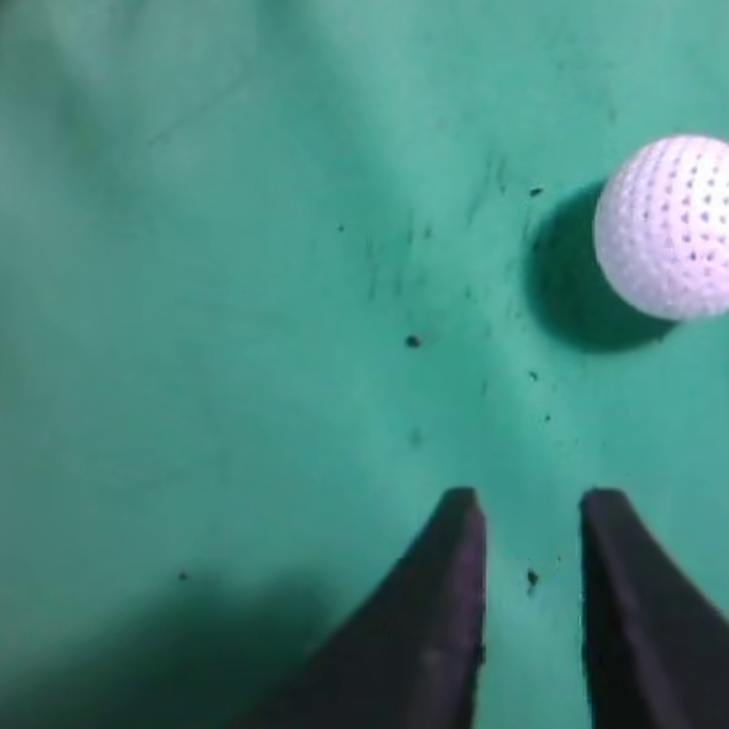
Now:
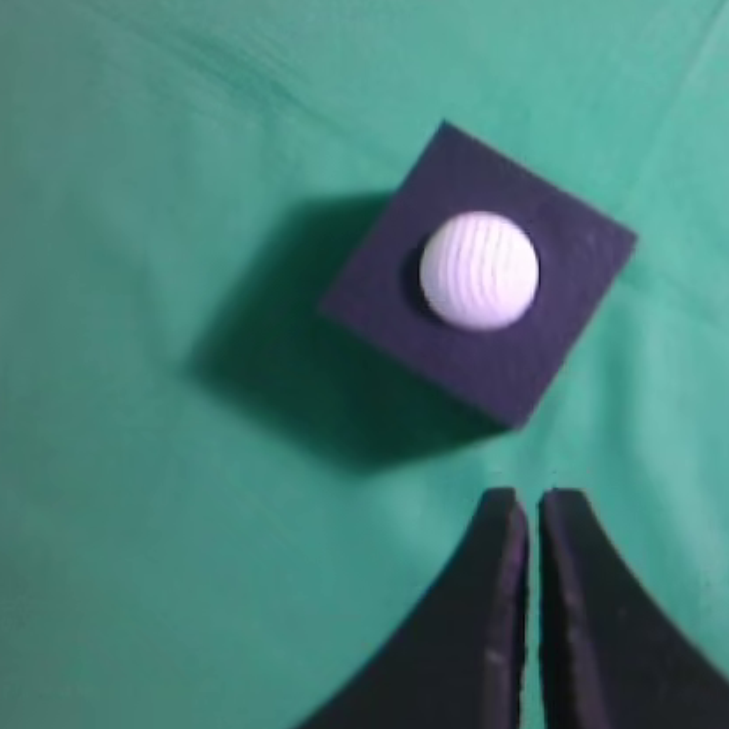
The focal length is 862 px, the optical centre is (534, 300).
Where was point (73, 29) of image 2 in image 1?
out of view
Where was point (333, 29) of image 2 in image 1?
out of view
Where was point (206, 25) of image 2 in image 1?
out of view
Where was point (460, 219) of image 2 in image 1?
out of view
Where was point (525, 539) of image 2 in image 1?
on the gripper
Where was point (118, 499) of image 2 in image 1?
out of view
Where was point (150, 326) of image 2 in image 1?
out of view
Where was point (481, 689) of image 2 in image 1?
on the gripper
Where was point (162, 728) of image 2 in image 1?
out of view
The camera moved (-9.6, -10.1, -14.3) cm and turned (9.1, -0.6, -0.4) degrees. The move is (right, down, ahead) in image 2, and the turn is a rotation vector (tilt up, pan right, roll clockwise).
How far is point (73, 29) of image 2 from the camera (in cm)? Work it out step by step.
In image 1: out of view, so can't triangulate
Depth by eye ≈ 41.1 cm
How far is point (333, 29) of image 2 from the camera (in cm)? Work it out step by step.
In image 1: out of view, so can't triangulate
Depth by eye ≈ 40.3 cm
